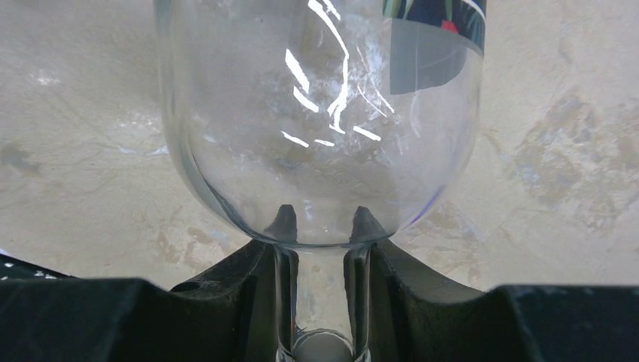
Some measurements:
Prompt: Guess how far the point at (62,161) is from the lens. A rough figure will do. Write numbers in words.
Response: Twenty-one centimetres.

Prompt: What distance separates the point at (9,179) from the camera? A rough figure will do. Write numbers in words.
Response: Twenty-one centimetres.

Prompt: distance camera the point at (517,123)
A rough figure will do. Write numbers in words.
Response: Twenty-five centimetres.

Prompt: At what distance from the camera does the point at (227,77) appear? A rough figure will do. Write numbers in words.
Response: Twenty centimetres.

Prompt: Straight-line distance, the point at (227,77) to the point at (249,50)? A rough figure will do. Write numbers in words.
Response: Two centimetres.

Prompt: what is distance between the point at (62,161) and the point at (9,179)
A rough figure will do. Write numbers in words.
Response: Three centimetres.

